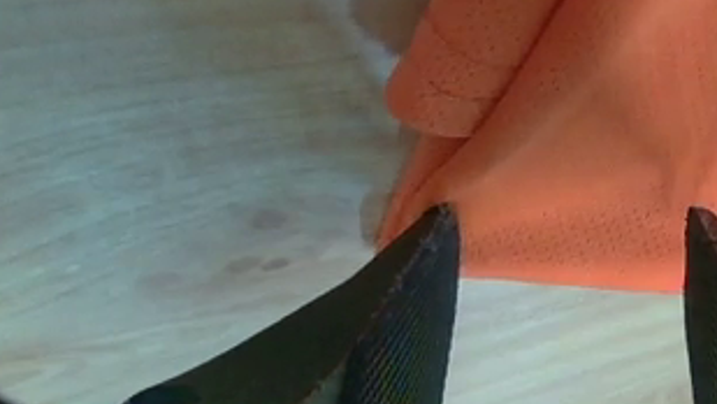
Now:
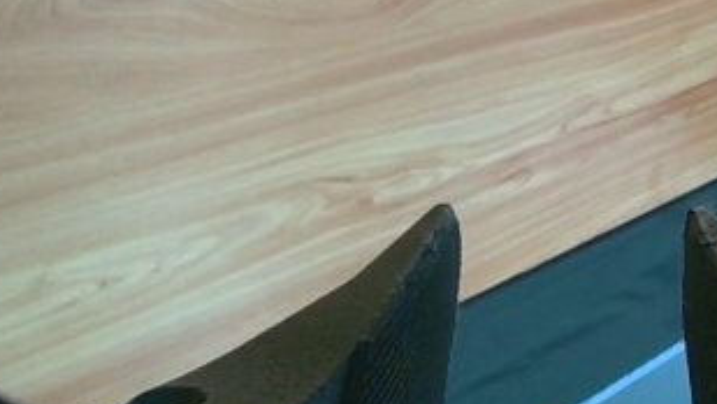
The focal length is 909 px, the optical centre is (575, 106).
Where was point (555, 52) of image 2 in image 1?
out of view
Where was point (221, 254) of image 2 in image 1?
out of view
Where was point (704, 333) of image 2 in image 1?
on the gripper
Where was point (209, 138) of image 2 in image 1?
out of view
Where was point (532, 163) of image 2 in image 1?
out of view
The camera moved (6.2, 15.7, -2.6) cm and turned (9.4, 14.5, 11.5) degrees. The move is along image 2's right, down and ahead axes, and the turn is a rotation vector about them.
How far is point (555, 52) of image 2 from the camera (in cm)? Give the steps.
In image 1: out of view, so can't triangulate
Estimated depth ≈ 35.0 cm
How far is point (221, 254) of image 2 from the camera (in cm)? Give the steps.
In image 1: out of view, so can't triangulate
Estimated depth ≈ 29.0 cm
